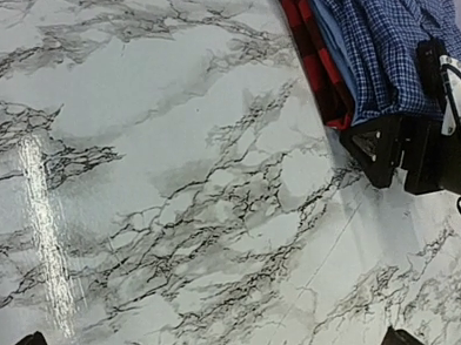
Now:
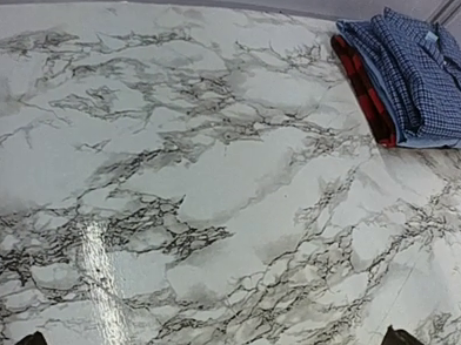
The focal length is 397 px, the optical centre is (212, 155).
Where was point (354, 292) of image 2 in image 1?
[280, 237]
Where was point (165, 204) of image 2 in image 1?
[36, 117]
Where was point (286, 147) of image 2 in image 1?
[204, 49]
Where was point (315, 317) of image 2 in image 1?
[228, 268]
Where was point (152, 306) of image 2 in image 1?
[11, 251]
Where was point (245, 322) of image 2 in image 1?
[132, 272]
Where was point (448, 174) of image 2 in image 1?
hidden
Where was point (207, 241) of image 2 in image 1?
[87, 164]
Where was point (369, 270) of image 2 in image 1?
[302, 210]
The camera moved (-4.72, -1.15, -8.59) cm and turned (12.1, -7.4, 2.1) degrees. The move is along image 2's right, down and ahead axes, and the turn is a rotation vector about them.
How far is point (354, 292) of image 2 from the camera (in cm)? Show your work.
Same point in image 1: (280, 237)
Lens distortion: too large to triangulate
Depth ≈ 38.0 cm
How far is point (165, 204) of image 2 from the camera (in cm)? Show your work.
Same point in image 1: (36, 117)
Lens distortion: too large to triangulate
Depth ≈ 36.2 cm
